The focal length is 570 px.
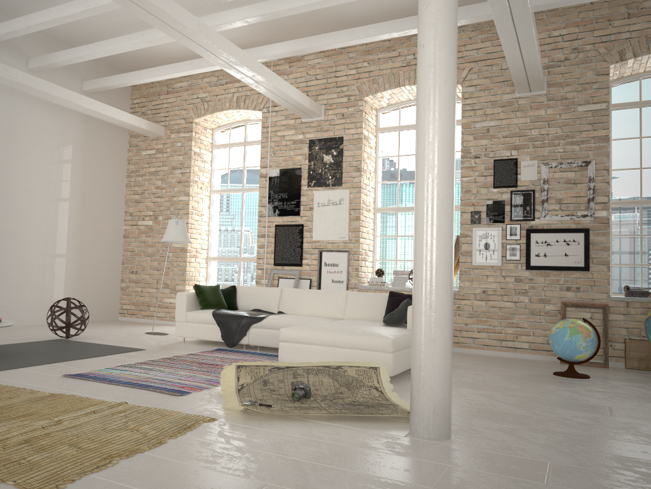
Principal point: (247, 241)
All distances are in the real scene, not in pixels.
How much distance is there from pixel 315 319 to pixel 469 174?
3130 millimetres

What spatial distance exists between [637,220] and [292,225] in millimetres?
4716

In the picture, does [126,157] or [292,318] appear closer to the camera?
[292,318]

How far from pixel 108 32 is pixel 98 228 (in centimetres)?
342

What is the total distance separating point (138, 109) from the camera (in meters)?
11.0

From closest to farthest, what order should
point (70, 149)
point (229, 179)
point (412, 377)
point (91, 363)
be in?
point (412, 377) < point (91, 363) < point (70, 149) < point (229, 179)

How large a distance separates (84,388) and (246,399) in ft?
4.18

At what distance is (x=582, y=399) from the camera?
15.5ft

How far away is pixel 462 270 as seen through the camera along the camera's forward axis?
780cm

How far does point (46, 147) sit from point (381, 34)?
5.59m

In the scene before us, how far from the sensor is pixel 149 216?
10705 mm

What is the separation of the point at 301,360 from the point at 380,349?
0.79 m

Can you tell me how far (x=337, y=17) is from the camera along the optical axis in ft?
27.5

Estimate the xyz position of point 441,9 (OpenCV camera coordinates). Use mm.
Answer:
(1184, -1411, 3458)

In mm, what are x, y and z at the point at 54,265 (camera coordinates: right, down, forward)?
(-3249, 398, 9573)

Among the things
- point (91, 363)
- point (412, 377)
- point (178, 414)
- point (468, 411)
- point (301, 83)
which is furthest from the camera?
point (301, 83)

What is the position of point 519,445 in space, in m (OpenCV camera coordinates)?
(1.57, 1.17, 3.27)

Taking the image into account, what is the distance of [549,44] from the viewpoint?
7463mm

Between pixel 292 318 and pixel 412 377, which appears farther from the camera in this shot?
pixel 292 318

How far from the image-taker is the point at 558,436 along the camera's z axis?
11.5ft

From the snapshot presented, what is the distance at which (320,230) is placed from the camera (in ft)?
29.2

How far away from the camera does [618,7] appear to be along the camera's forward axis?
710 centimetres

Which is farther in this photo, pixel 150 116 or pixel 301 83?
pixel 150 116
